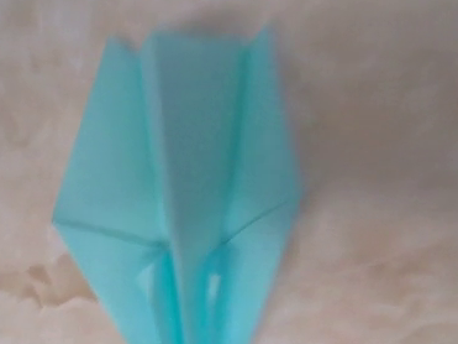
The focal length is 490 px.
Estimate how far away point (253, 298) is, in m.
0.230
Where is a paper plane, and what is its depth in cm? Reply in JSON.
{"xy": [180, 234], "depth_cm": 23.1}
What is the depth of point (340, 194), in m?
0.236
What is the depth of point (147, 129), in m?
0.247
